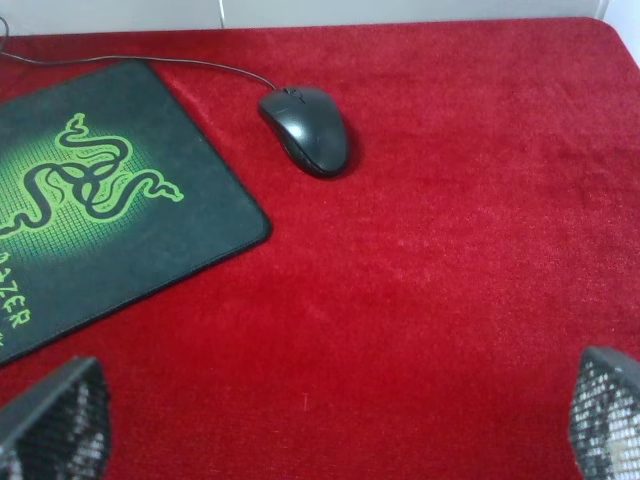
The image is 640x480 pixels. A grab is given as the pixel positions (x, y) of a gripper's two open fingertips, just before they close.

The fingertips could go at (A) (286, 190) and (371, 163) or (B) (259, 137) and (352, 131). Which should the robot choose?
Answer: B

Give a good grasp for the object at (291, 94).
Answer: [[268, 148], [346, 118]]

